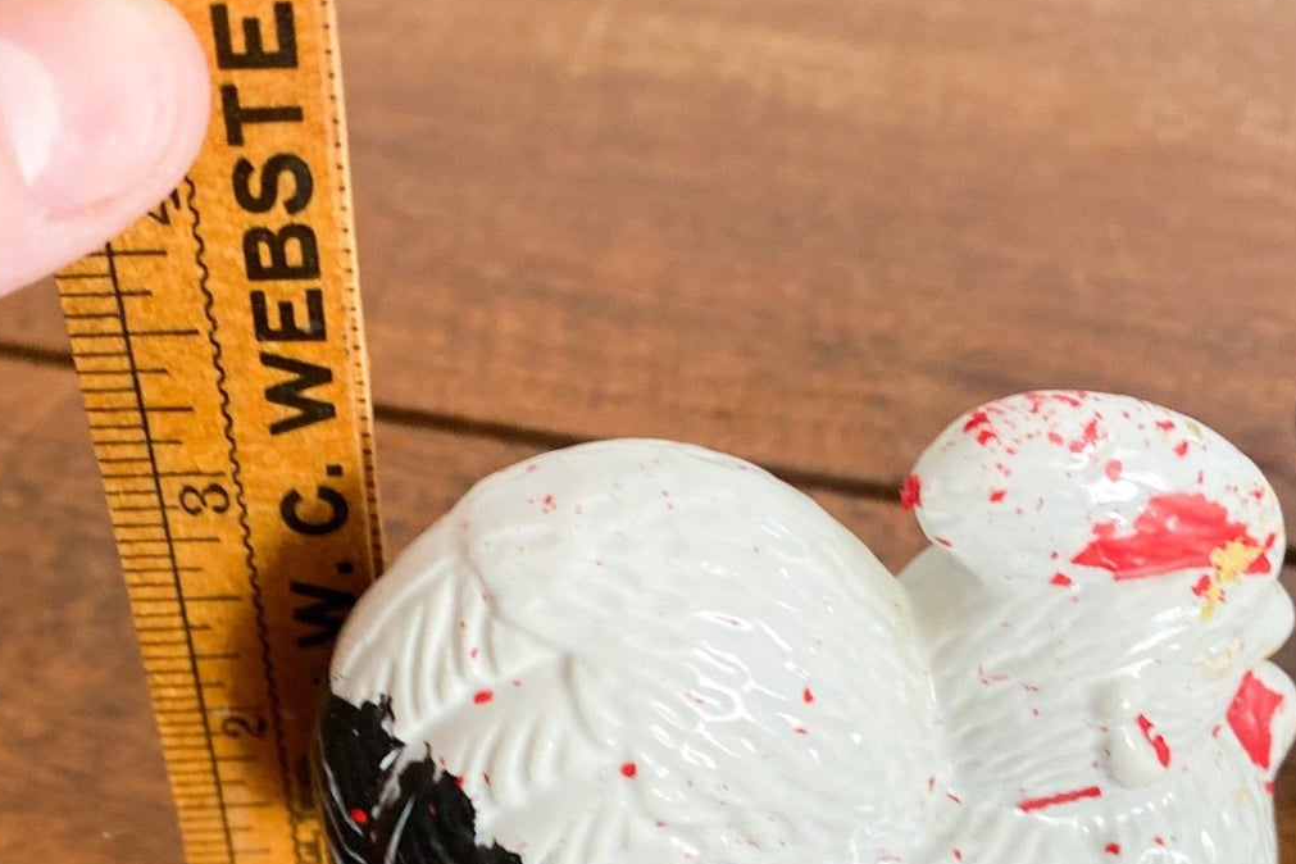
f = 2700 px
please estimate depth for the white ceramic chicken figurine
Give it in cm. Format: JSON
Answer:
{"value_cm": 25.9}
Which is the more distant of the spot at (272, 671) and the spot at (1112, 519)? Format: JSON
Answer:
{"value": "spot at (272, 671)"}
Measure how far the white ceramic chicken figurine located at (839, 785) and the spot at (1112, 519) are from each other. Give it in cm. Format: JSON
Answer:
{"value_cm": 3.7}
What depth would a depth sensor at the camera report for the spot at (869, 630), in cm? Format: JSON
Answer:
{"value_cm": 26.1}
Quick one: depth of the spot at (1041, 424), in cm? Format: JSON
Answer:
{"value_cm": 26.1}
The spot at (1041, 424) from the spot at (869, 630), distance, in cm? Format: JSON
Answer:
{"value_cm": 2.6}
